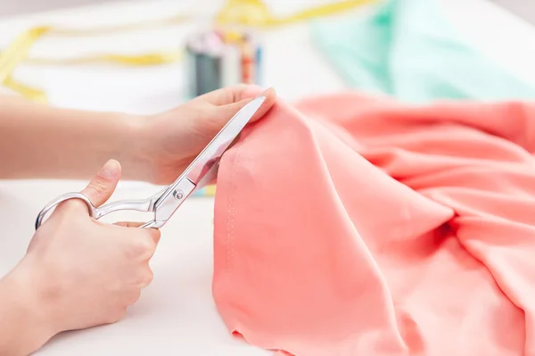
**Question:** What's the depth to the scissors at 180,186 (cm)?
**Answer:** roughly 74.7 cm

